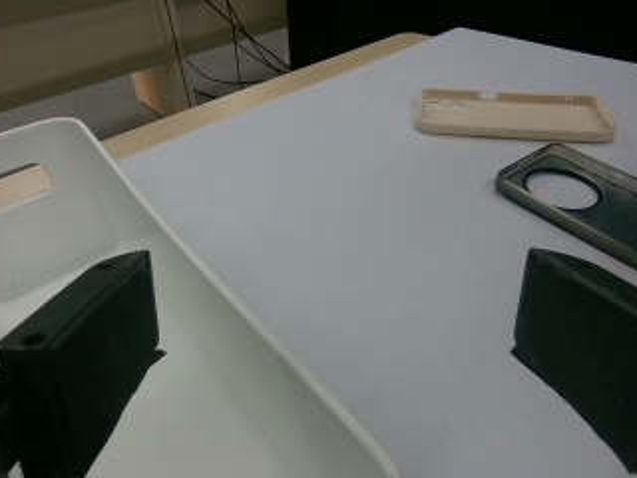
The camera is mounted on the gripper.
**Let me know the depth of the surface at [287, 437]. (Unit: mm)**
Roughly 166 millimetres

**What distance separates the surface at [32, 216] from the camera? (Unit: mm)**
Roughly 260 millimetres

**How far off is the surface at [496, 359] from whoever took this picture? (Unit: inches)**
Roughly 8.9 inches

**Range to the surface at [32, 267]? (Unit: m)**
Roughly 0.271 metres

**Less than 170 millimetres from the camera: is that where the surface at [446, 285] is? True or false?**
False

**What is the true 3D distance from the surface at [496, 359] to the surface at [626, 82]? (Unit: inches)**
Roughly 16.2 inches

